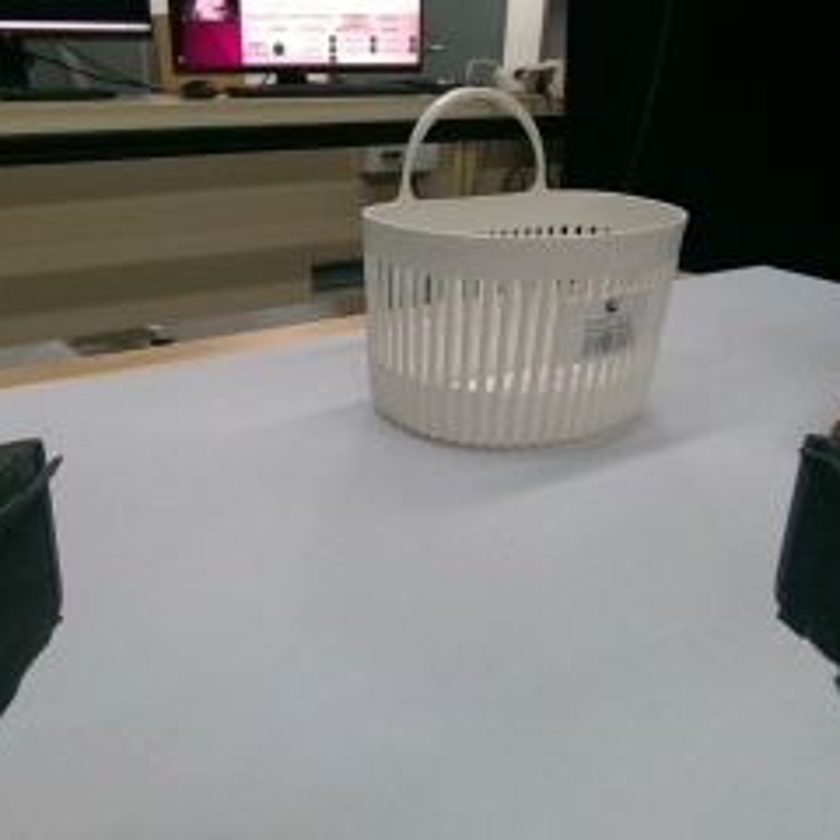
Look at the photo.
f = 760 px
Depth estimate for the monitor near (288, 40), please. In inches, please. Format: JSON
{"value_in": 68.8}

Could you tell me the width of the basket near (519, 278)? In inches, please. Format: JSON
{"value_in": 5.6}

distance from camera to the basket near (519, 278)? In inches, please. Format: JSON
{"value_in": 12.5}

